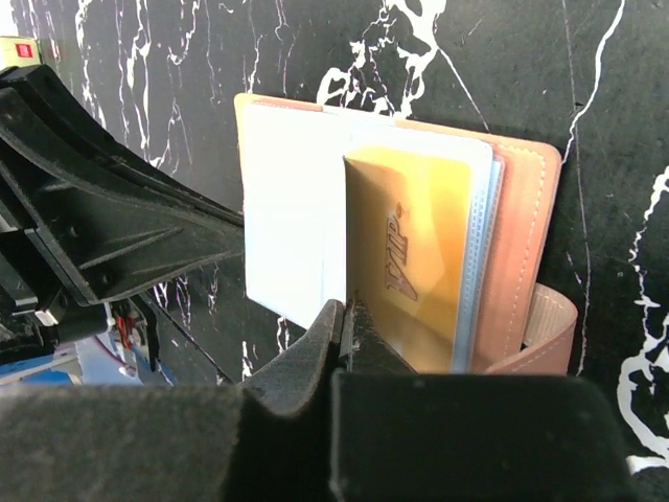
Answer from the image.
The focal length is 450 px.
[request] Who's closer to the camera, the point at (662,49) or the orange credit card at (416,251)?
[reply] the point at (662,49)
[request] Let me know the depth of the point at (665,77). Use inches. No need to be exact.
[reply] roughly 4in
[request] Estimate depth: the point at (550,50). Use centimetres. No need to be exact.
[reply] roughly 12cm
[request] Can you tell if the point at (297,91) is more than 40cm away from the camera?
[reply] no
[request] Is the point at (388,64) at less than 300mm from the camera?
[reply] yes
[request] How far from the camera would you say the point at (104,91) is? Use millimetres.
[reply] roughly 382mm
